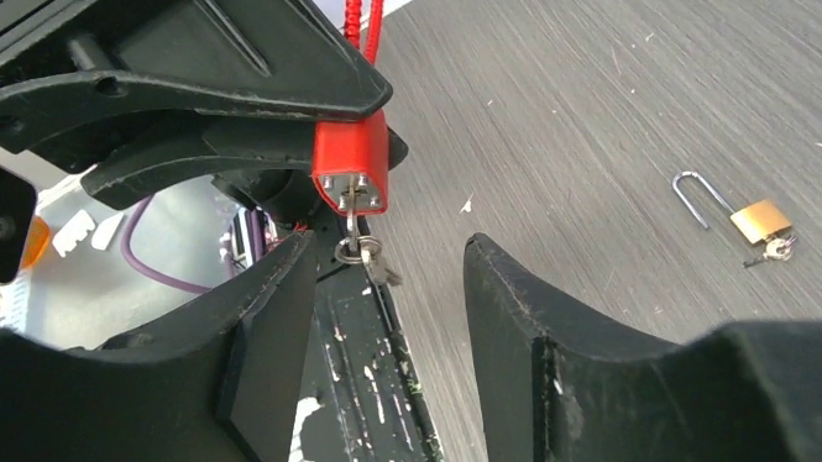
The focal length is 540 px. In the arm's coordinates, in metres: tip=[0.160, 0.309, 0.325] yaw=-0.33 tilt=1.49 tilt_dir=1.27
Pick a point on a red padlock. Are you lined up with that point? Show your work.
Red padlock: at (350, 164)
Spot straight below the gripper: (557, 431)
Offset right in the image ≈ -0.006 m
Offset up in the image ≈ 0.019 m
Image right, in the arm's axes = (cos(yaw), sin(yaw)) = (cos(-0.33), sin(-0.33)) = (0.946, -0.324)
Image up, in the arm's axes = (-sin(yaw), cos(yaw)) = (0.324, 0.946)
Move = offset right × image right + offset up × image up = -0.006 × (0.946, -0.324) + 0.019 × (0.324, 0.946) = (0.000, 0.020) m
New position = tip + move = (0.160, 0.309) + (0.000, 0.020) = (0.160, 0.329) m
Distance to move = √(0.000² + 0.020²) = 0.02000 m
Lined up (within 0.02 m)? 0.02000 ≥ 0.02, so no
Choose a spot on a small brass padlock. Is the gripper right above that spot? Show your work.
Small brass padlock: at (762, 221)
Spot straight below the gripper: (557, 431)
Offset right in the image ≈ 0.171 m
Offset up in the image ≈ 0.125 m
Image right, in the arm's axes = (cos(yaw), sin(yaw)) = (cos(-0.33), sin(-0.33)) = (0.946, -0.324)
Image up, in the arm's axes = (-sin(yaw), cos(yaw)) = (0.324, 0.946)
Move = offset right × image right + offset up × image up = 0.171 × (0.946, -0.324) + 0.125 × (0.324, 0.946) = (0.202, 0.063) m
New position = tip + move = (0.160, 0.309) + (0.202, 0.063) = (0.362, 0.372) m
Distance to move = √(0.202² + 0.063²) = 0.212 m
Lined up (within 0.02 m)? 0.212 ≥ 0.02, so no
